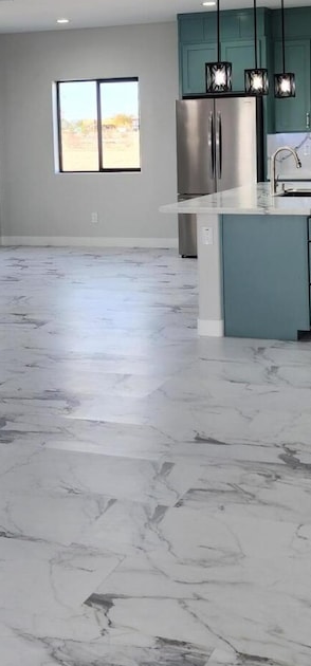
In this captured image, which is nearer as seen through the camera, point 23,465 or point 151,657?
point 151,657

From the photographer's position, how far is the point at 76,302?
25.1ft

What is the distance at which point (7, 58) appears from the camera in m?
11.1

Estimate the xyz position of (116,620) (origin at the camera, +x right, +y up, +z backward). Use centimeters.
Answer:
(-11, -80, -282)

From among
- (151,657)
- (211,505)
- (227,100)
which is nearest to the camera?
(151,657)

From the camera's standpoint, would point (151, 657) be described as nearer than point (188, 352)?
Yes

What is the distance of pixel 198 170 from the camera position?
986cm

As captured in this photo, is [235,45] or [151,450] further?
[235,45]

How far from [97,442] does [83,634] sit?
5.23 ft

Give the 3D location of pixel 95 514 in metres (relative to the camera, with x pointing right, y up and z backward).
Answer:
(-0.22, -0.64, -3.54)

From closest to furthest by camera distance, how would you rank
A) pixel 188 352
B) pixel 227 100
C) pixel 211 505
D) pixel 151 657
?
pixel 151 657 → pixel 211 505 → pixel 188 352 → pixel 227 100

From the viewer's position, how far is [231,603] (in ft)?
9.55

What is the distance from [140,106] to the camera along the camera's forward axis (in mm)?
10629

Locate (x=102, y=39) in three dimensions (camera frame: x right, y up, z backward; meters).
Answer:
(-0.62, 3.42, -10.63)

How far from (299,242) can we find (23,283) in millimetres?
3393

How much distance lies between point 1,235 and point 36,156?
1.13 metres

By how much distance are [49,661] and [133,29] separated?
8978mm

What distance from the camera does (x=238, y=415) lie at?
464 cm

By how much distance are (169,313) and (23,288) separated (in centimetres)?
181

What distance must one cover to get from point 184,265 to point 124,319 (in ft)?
8.91

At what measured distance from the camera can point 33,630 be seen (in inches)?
109

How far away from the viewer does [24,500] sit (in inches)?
145

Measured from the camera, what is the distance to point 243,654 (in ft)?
8.70
